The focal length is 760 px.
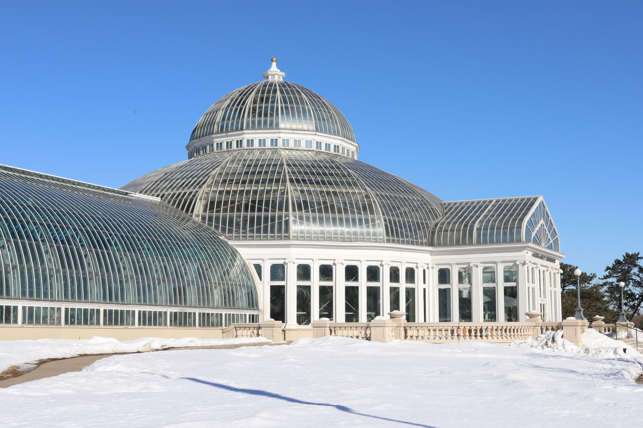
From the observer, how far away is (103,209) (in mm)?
49125

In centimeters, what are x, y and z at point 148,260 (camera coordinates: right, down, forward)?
(-1068, 286, 4691)

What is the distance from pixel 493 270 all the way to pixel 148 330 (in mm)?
28943

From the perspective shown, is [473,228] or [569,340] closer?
[569,340]

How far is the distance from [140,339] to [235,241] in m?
19.6

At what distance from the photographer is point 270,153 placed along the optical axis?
2520 inches

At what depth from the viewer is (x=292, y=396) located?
64.6 ft

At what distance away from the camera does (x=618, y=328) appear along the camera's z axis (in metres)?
60.6

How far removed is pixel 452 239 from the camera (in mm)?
61625

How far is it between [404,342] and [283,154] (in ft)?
90.1

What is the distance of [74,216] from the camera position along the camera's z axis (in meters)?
44.3

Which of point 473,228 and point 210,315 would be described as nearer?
point 210,315

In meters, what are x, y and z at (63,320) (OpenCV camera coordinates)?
(-13.33, 5.52, 39.22)

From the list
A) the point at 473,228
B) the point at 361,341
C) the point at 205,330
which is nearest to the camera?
the point at 361,341

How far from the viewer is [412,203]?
62375mm

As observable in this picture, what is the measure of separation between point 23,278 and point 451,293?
3523 cm

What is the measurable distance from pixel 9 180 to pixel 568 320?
3308 cm

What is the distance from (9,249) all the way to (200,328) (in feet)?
48.5

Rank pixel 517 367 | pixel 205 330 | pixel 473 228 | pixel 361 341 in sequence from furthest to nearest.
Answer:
pixel 473 228, pixel 205 330, pixel 361 341, pixel 517 367

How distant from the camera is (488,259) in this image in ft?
199

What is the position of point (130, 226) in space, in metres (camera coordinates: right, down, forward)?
(-12.31, 0.78, 48.88)

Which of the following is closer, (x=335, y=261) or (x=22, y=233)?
(x=22, y=233)

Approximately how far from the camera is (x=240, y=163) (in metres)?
61.4
